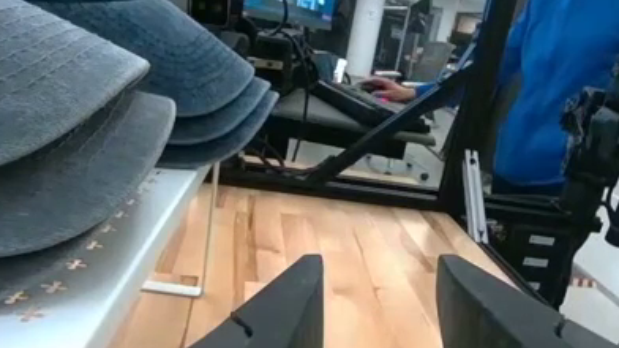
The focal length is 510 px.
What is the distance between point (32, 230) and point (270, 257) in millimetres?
340

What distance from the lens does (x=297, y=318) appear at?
75 millimetres

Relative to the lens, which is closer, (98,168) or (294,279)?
(294,279)

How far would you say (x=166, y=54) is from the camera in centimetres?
32.8

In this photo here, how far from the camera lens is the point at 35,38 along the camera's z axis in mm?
182

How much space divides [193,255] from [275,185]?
218 millimetres

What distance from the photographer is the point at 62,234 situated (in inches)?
6.54

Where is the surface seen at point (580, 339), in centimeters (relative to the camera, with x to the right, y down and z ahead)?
(3.6, 2.2, 6.6)

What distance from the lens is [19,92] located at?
168 mm

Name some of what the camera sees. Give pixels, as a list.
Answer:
- person [585,40]

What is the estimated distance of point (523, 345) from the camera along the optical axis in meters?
0.065

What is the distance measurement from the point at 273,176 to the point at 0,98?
0.512m

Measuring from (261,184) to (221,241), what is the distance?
175mm

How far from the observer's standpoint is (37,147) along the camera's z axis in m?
0.161

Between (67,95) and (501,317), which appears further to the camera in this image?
(67,95)

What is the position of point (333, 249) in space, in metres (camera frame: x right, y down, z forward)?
(0.026, 0.078, 0.526)

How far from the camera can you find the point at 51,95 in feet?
0.569

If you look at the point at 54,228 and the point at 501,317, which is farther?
the point at 54,228
